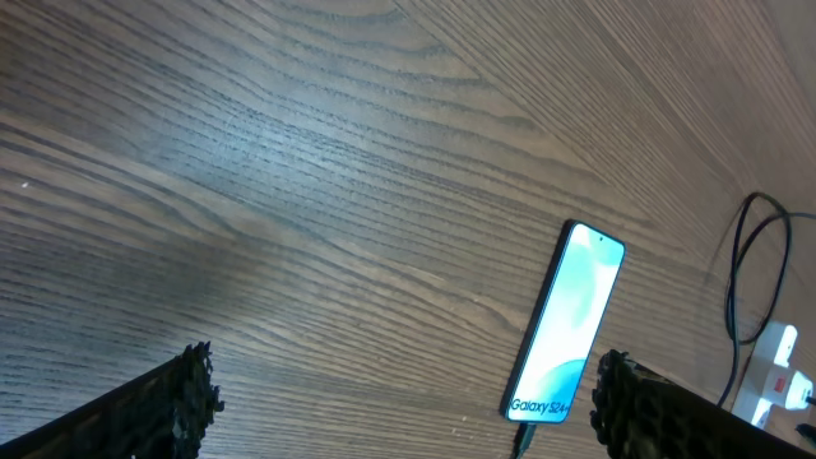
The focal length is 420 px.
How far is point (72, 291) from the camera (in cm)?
16.2
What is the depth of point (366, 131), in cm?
21.4
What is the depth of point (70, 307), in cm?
16.3
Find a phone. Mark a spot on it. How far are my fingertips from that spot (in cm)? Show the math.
Where the fingertips would meet: pixel (404, 377), depth ~ 9.5 cm
Phone: pixel (588, 260), depth ~ 31.6 cm
Forward = object depth - fingertip depth = 31.6 - 9.5 = 22.1 cm
Right of the fingertips ~ 13.8 cm
Down from the fingertips ~ -1.1 cm
Distance = sqrt(forward**2 + right**2 + down**2) = sqrt(22.1**2 + 13.8**2 + (-1.1)**2) = 26.1 cm
